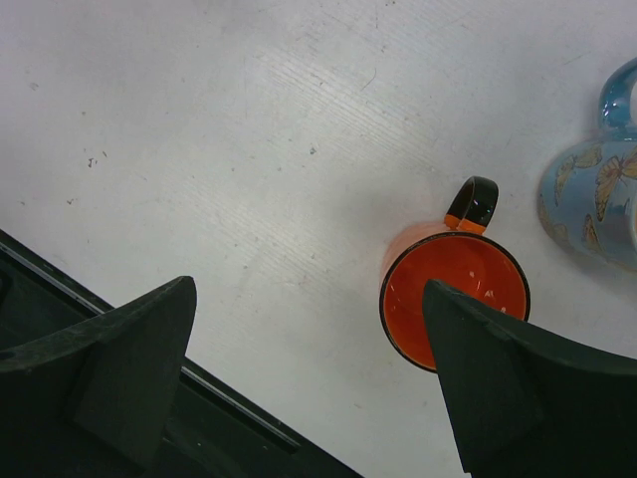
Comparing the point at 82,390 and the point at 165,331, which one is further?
the point at 165,331

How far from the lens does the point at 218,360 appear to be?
1.170 ft

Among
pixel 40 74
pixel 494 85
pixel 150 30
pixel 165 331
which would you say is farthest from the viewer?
pixel 40 74

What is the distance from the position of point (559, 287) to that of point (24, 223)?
1.544 ft

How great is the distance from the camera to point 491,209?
0.757 feet

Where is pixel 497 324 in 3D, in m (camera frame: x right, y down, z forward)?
(0.045, 0.021, 0.096)

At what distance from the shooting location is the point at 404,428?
34.0 cm

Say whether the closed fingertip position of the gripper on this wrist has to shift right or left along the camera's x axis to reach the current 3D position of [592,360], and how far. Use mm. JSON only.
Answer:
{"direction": "right", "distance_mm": 54}

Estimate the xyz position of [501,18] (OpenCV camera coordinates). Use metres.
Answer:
(0.133, -0.157, 0.278)

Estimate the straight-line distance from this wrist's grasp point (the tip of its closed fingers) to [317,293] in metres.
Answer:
0.18

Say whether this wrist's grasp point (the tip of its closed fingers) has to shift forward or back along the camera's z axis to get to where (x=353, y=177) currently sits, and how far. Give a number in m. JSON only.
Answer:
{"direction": "forward", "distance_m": 0.162}

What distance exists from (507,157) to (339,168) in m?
0.13

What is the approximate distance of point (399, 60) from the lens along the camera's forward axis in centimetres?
29.3

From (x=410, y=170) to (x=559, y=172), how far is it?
10.1 cm

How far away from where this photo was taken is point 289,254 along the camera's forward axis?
330 mm

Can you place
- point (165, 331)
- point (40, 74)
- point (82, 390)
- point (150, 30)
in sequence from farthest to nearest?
point (40, 74) → point (150, 30) → point (165, 331) → point (82, 390)

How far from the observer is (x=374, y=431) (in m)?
0.34

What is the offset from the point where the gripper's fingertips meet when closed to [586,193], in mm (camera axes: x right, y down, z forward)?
(158, -44, 74)

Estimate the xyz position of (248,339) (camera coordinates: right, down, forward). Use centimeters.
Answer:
(-6.1, 9.0, 34.8)

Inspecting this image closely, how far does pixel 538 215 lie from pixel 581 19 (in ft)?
0.46

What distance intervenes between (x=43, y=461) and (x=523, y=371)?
0.09m

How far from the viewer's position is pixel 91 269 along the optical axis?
0.36m

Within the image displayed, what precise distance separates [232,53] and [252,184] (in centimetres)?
10.5

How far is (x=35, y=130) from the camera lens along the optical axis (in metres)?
0.35

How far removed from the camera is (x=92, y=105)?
1.099 feet

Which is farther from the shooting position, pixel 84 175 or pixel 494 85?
pixel 84 175

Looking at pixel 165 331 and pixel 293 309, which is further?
pixel 293 309
